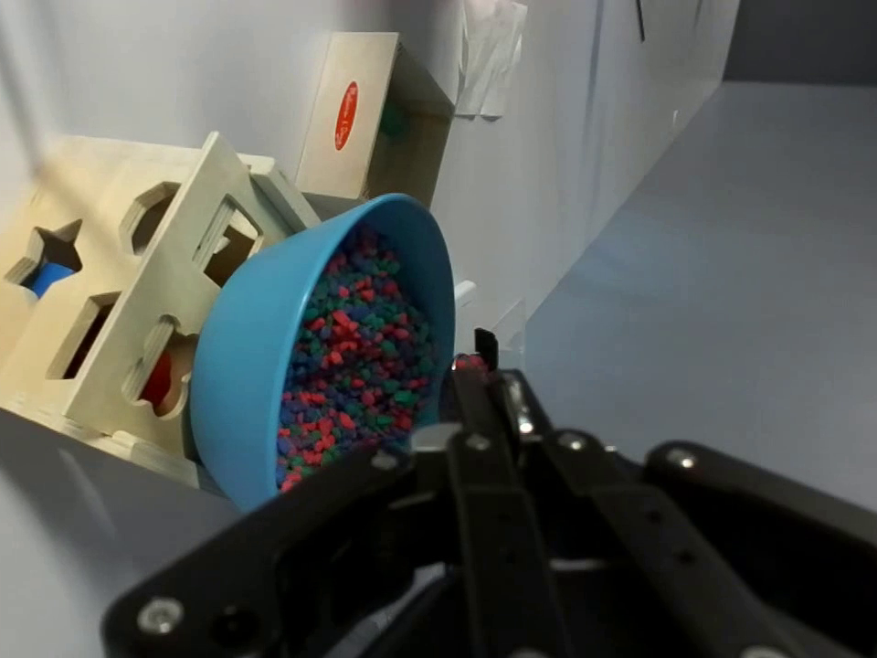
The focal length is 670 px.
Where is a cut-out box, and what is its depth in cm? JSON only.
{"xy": [71, 336], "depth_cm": 28.8}
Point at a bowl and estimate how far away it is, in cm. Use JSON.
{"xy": [254, 318], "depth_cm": 24.3}
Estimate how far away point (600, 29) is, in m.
1.226
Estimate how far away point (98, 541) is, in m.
0.425
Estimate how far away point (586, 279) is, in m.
1.411
